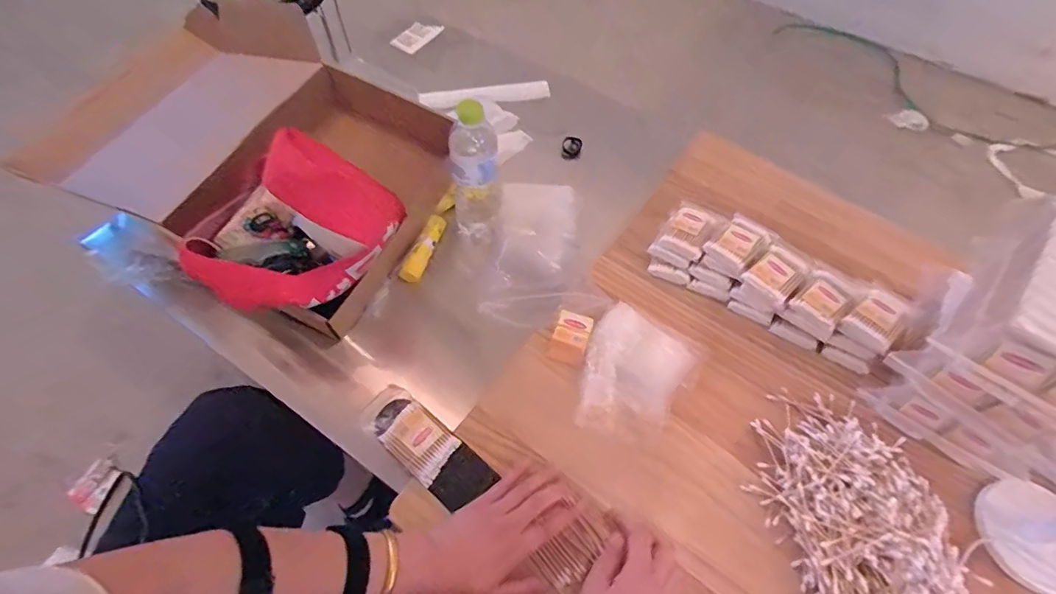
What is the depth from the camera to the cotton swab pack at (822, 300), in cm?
63.1
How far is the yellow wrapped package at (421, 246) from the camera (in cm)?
76.5
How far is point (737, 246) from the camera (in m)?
0.660
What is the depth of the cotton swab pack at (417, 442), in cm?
58.0
